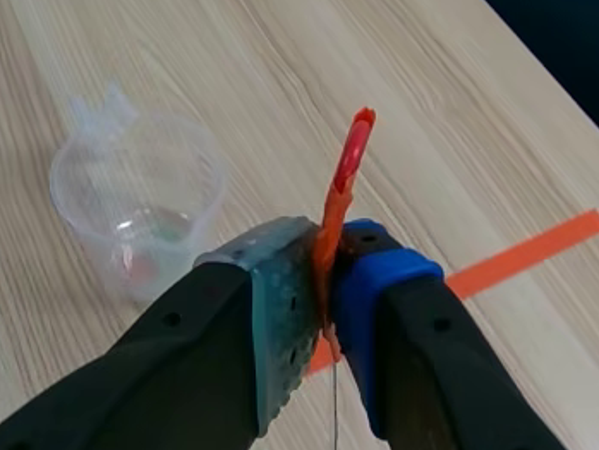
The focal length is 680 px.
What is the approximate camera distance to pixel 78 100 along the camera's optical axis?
0.510 meters

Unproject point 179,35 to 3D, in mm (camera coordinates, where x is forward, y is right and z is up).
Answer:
(561, -96, 154)

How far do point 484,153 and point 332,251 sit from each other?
16.98 inches

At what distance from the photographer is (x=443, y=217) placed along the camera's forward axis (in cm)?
48.9

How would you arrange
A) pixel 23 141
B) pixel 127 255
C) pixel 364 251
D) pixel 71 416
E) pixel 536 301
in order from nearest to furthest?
pixel 71 416 < pixel 364 251 < pixel 127 255 < pixel 536 301 < pixel 23 141

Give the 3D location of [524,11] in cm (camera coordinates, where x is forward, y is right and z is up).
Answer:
(61.6, 21.3, 20.4)

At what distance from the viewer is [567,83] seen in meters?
0.594

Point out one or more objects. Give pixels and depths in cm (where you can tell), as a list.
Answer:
- clip (344, 189)
- strip (333, 229): 12.4 cm

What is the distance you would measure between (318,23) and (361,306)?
1.692 ft

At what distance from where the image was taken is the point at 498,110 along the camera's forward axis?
0.554 metres

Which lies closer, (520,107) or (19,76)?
(19,76)

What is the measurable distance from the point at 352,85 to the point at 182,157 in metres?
0.193

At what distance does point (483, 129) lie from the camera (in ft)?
1.772

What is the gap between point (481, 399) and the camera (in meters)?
0.072

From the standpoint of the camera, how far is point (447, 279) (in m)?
0.462

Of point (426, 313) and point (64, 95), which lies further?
point (64, 95)

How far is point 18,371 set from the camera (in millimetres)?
404
